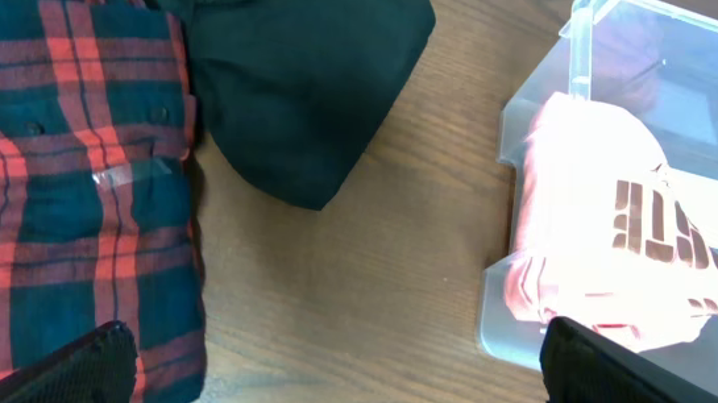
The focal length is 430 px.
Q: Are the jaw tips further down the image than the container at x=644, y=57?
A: Yes.
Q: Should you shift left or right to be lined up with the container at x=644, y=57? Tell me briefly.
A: Right, I think.
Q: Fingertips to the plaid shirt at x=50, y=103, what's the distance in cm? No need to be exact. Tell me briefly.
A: 26 centimeters.
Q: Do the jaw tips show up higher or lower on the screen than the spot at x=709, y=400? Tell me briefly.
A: In the photo, the jaw tips appear higher than the spot at x=709, y=400.
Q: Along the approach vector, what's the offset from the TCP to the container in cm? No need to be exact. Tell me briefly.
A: 27 centimeters more.
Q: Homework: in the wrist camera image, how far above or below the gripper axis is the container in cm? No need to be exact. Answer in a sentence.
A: You need 2 centimeters up.
